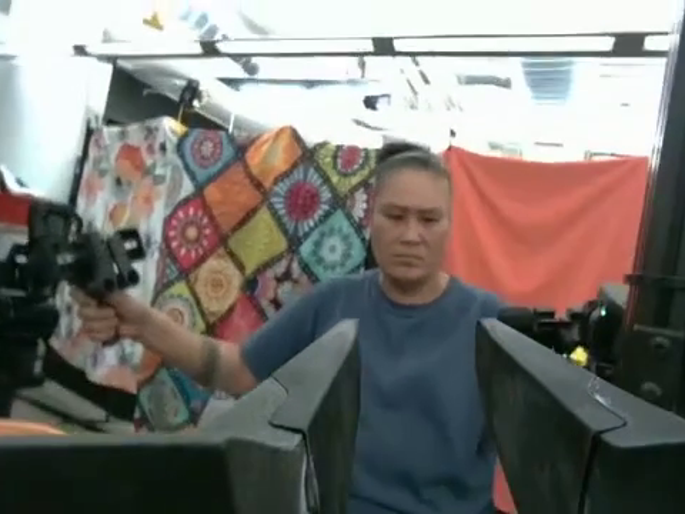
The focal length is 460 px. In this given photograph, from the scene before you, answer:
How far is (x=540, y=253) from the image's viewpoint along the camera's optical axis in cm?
95.8

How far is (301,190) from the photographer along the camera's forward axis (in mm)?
903

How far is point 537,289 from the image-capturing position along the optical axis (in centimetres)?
94.7

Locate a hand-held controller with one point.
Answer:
(97, 263)

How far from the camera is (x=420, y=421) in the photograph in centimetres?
62.3

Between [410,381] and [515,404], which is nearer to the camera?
[515,404]

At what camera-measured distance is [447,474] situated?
1.998 feet

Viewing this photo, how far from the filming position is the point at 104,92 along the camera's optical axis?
2.69 metres

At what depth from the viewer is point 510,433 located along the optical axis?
0.272ft

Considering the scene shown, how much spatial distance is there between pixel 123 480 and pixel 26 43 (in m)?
3.26

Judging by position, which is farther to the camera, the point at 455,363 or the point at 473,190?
the point at 473,190

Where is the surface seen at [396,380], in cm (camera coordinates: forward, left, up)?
(63.7, -7.5, -17.2)

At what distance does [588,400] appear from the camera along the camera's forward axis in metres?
0.06

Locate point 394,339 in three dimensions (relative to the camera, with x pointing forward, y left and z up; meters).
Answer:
(0.659, -0.076, -0.118)

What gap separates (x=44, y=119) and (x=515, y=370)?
10.393 feet

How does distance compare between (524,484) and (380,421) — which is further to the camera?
(380,421)

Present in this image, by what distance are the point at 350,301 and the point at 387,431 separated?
194 millimetres

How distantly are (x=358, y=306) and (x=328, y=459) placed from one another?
2.056ft
